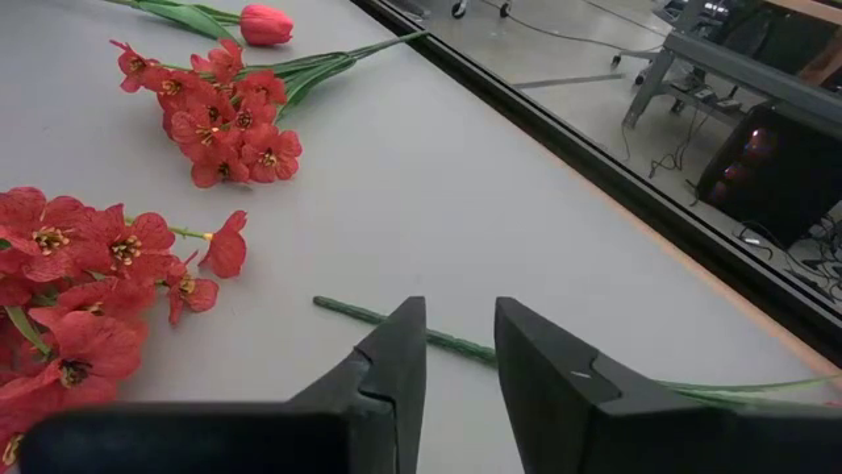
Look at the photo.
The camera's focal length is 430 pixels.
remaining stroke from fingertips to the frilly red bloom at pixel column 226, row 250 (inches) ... 3.3
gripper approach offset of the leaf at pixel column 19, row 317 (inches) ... 0.8
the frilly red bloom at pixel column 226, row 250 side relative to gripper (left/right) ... left
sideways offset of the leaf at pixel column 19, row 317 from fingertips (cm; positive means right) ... -13.8
